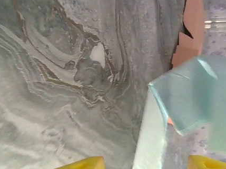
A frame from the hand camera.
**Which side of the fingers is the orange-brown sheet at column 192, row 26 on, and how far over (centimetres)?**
My estimate is 9.6 centimeters right.

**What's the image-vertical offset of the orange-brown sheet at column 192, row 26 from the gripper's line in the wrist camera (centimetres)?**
The orange-brown sheet at column 192, row 26 is 0.7 centimeters up.

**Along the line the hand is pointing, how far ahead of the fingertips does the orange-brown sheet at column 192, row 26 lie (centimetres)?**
I'd say 36.3 centimeters.

